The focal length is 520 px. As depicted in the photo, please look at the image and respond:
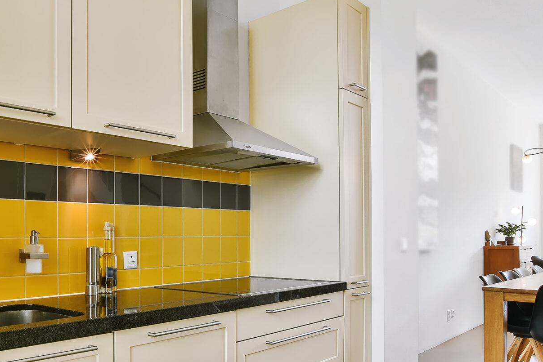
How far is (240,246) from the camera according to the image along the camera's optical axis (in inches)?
122

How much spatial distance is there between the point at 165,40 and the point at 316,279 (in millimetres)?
1480

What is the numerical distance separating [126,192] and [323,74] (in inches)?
48.7

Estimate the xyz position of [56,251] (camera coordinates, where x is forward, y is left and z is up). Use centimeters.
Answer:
(200, 88, -28)

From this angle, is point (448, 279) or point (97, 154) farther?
point (448, 279)

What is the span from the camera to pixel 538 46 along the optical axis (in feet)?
21.7

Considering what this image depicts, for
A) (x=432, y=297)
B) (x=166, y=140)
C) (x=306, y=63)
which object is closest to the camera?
(x=166, y=140)

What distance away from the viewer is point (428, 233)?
18.3ft

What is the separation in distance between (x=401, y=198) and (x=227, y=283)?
4.00 ft

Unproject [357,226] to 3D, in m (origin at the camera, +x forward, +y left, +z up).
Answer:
(2.99, -0.44, -0.26)

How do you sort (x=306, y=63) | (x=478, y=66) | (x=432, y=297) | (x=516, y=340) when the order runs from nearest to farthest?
(x=306, y=63) < (x=516, y=340) < (x=432, y=297) < (x=478, y=66)

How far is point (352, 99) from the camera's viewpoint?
303cm

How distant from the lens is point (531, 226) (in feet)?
31.7

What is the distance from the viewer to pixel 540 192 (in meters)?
10.5

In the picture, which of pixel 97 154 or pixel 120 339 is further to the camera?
pixel 97 154

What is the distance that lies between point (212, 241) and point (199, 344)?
106 cm

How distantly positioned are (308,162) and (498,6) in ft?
11.4

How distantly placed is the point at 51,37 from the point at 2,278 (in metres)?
0.88

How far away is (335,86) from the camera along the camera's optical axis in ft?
9.60

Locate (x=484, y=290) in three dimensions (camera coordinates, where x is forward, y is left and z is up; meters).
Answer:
(4.13, -1.48, -0.81)

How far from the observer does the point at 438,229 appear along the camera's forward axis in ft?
19.3

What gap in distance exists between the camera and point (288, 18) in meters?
3.11

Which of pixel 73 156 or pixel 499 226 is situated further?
pixel 499 226
